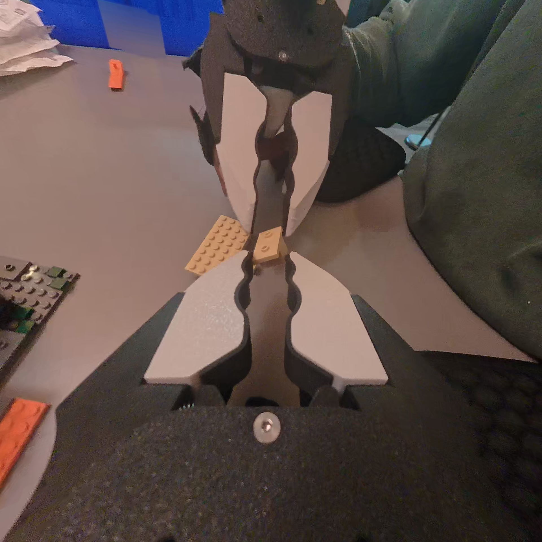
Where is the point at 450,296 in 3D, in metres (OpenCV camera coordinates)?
(0.167, 0.024, 0.212)

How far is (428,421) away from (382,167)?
11.55 inches

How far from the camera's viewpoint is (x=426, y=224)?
0.227 metres

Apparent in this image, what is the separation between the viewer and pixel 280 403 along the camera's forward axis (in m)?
0.147

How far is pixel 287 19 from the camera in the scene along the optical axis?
0.134 metres

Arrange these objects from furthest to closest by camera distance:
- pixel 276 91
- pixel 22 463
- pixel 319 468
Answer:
pixel 276 91 > pixel 22 463 > pixel 319 468

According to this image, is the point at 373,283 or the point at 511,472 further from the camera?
the point at 373,283

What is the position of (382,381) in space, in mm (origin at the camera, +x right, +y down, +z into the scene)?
(31, 31, 63)

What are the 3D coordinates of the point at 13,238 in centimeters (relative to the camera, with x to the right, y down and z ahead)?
(-20.5, -2.6, 18.2)

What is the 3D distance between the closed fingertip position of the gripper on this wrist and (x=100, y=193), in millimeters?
190

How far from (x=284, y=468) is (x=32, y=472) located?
15.7 cm

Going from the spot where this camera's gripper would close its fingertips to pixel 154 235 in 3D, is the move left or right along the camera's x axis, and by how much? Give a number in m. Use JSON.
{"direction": "left", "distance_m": 0.103}

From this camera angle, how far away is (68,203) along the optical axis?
20.7 centimetres

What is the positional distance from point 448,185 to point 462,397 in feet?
0.603

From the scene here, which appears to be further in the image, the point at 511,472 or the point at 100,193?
the point at 100,193

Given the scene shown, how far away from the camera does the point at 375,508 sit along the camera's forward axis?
0.039 m

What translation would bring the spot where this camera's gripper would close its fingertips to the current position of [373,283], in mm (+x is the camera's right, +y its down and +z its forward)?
(95, 20, 65)

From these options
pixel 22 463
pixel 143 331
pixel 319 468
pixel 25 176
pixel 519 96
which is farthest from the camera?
pixel 25 176

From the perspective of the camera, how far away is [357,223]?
0.248m

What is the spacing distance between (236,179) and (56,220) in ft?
0.570

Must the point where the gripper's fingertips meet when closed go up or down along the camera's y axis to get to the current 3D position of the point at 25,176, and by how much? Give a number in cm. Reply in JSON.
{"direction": "up", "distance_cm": 8.1}

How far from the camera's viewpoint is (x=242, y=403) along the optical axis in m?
0.144

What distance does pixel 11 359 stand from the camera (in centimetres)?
13.5

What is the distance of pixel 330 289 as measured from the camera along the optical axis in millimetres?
97

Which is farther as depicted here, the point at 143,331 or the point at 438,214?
the point at 438,214

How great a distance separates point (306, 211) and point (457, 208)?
6.34 inches

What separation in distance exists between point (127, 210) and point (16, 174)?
4.51 inches
